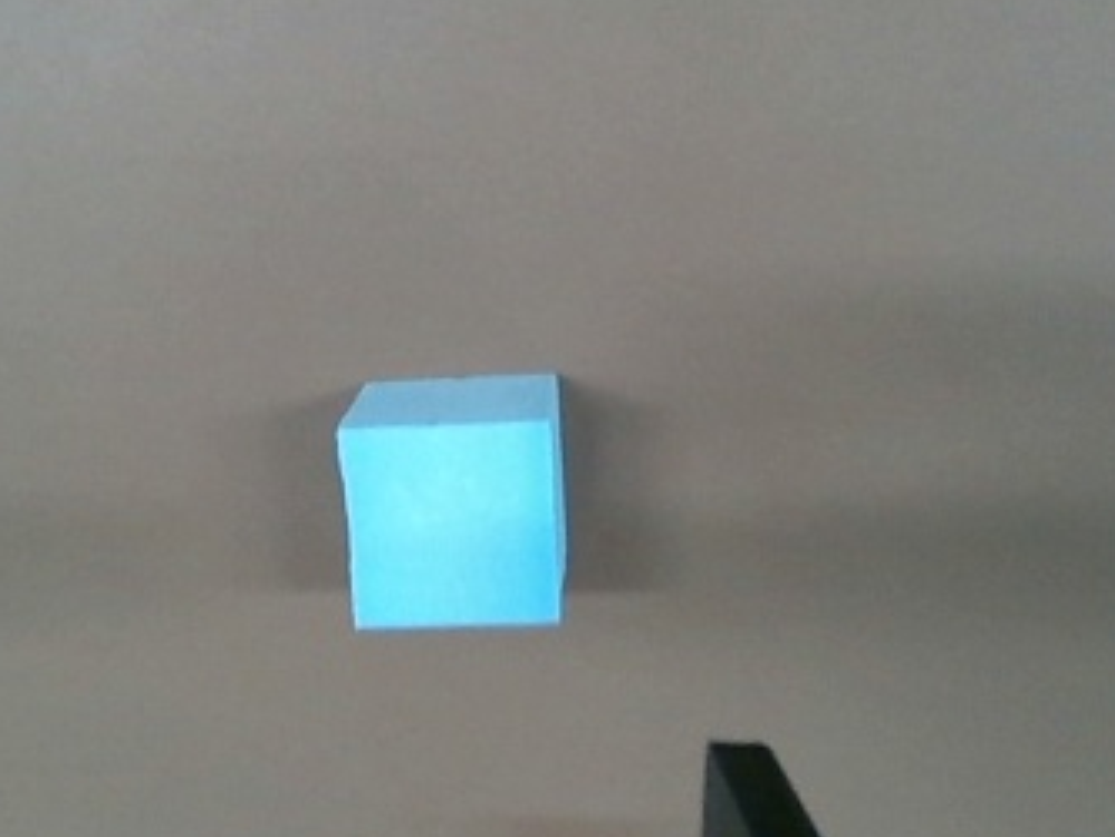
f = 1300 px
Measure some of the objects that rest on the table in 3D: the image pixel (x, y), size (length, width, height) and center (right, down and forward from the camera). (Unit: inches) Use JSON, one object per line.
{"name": "light blue cube", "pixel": [453, 487], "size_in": [2.5, 2.4, 2.4], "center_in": [-1.1, 0.8, 15.5]}

